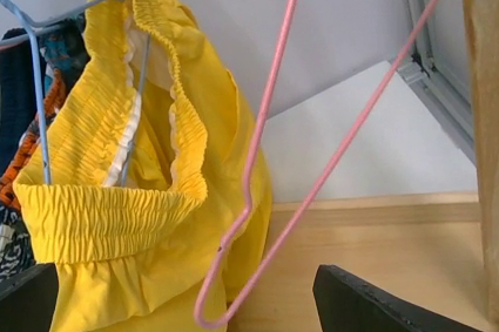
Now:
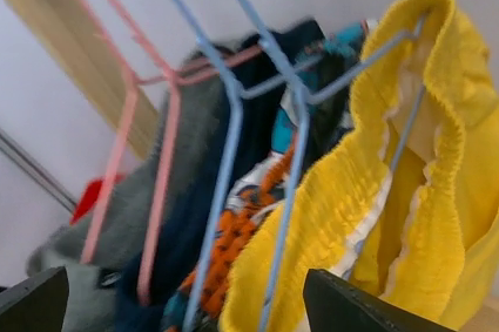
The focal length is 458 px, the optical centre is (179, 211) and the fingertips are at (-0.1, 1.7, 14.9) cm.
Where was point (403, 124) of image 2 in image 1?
[140, 63]
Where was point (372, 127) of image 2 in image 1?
[112, 62]
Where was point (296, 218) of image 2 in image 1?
[68, 130]
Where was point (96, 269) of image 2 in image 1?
out of view
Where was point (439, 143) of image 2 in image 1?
[171, 70]
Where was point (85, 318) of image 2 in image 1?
out of view
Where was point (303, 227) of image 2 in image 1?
[77, 135]
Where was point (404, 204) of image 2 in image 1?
[166, 123]
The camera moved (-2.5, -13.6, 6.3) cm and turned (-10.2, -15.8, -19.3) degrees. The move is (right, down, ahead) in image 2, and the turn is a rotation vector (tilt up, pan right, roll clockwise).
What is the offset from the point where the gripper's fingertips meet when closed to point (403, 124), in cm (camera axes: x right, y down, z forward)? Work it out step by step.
Same point in image 1: (140, 63)
Lens distortion: small
Corrected for the turn = (140, 63) rotated by (10.2, 15.8, 19.3) degrees = (340, -22)
Disparity in y = -22 - 124 = -146 px
Pixels from centre = -22 - 211 = -233 px
Depth = (focal length * move down - pixels from centre * move ahead) / disparity = (458 * (-13.6) - (-233) * 6.3) / (-146) = (-6228.8 - (-1467.9)) / (-146) = -4760.9 / (-146) = 32.6 cm
Right of the camera: about 16.2 cm
Down from the camera: about -6.3 cm
From the fingertips = (right, down, depth) - fingertips = (16.2, -6.3, 32.6) - (-0.1, 1.7, 14.9) = (16.3, -8.0, 17.7) cm
Between the fingers? no
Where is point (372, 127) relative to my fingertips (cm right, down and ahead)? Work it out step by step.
Same point in image 1: (112, 62)
Lens distortion: small
Corrected for the turn = (112, 62) rotated by (10.2, 15.8, 19.3) degrees = (310, -30)
Disparity in y = -30 - 127 = -157 px
Pixels from centre = -30 - 211 = -241 px
Depth = (focal length * move down - pixels from centre * move ahead) / disparity = (458 * (-13.6) - (-241) * 6.3) / (-157) = (-6228.8 - (-1518.3)) / (-157) = -4710.5 / (-157) = 30.0 cm
Right of the camera: about 12.8 cm
Down from the camera: about -5.7 cm
From the fingertips = (right, down, depth) - fingertips = (12.8, -5.7, 30.0) - (-0.1, 1.7, 14.9) = (12.9, -7.4, 15.1) cm
Between the fingers? no
